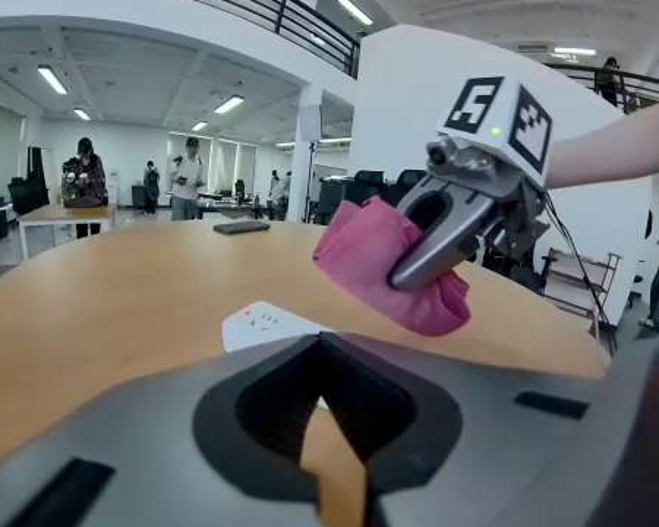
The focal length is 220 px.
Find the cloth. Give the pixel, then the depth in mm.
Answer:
(381, 265), 178 mm

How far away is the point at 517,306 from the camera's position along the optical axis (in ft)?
1.122

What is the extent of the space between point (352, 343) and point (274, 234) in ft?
1.833

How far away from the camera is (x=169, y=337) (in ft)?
0.594

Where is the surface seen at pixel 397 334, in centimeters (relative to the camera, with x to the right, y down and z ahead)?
(7.7, 8.3, 25.0)

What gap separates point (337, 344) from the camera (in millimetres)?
101

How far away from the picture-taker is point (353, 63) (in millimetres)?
2877

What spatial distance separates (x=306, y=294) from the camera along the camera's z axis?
313 mm

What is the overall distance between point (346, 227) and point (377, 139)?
3.259 metres

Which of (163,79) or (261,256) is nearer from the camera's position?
(261,256)

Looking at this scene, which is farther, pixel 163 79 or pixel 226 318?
pixel 163 79

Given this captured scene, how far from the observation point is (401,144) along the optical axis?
8.538ft

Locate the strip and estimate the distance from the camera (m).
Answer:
[265,322], 0.200 m

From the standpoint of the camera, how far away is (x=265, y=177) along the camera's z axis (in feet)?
15.957

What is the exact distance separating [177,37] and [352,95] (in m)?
2.660

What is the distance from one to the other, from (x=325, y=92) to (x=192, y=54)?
6.459 ft

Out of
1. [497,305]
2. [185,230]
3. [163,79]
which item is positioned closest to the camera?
[497,305]

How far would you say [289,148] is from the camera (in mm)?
4779

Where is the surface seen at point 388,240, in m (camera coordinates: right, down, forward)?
(0.047, -0.017, 0.172)
